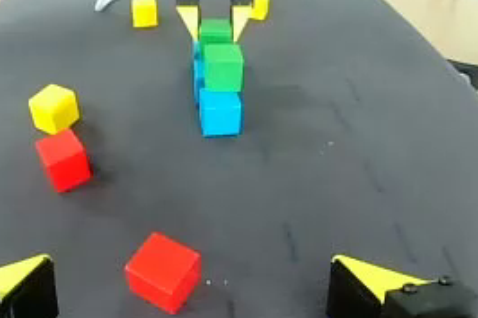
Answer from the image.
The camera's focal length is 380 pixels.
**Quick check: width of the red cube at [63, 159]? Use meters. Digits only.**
0.032

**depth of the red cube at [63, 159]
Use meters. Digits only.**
0.252

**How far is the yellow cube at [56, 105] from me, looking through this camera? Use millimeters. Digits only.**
299

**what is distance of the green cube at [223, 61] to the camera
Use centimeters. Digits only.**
29.5

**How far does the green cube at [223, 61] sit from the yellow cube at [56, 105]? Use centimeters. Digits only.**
14.2

